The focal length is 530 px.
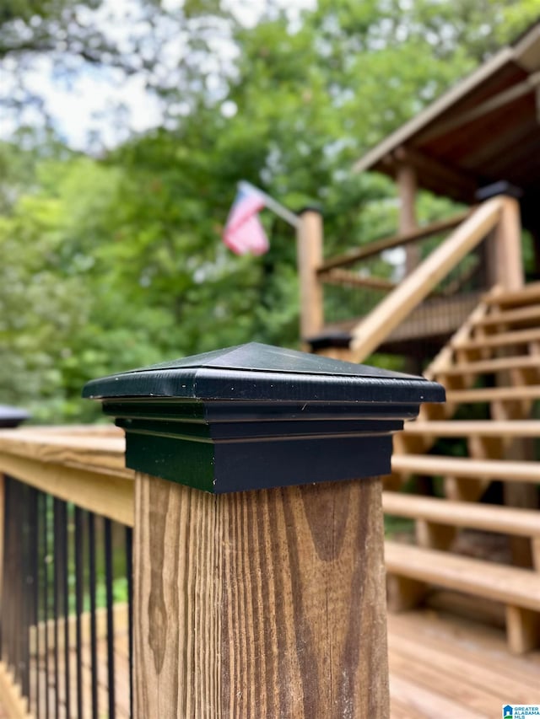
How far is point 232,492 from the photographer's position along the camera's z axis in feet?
1.88

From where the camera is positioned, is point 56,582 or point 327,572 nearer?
point 327,572

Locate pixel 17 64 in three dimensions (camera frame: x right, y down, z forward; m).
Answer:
(-4.15, -4.85, 8.68)

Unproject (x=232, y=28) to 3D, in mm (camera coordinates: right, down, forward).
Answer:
(-700, -6179, 9852)

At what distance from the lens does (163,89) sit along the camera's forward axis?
912 cm

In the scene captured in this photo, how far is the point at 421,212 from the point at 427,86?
2941mm

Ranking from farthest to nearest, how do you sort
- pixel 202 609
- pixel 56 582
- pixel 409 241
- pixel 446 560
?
pixel 409 241 > pixel 446 560 > pixel 56 582 > pixel 202 609

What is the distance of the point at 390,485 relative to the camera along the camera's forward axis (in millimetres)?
2859

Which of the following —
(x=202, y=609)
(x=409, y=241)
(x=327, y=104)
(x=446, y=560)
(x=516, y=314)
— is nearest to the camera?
(x=202, y=609)

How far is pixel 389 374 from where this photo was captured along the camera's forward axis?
67 centimetres

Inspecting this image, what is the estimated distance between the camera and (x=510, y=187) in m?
4.27

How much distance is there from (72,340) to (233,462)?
857 centimetres

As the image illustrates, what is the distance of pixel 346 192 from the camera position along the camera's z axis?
11.1 meters

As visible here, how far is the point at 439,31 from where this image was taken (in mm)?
16078

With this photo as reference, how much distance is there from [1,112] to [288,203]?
5.26 m

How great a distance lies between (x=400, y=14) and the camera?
50.7 ft

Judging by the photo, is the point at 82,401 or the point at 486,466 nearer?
the point at 486,466

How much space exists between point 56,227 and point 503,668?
32.6ft

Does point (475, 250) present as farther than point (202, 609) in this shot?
Yes

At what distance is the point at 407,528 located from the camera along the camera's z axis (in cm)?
606

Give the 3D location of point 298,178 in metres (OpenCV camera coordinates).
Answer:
(0.57, -3.63, 10.59)

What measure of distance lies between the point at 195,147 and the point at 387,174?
4.27m

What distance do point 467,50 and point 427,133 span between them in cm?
1130
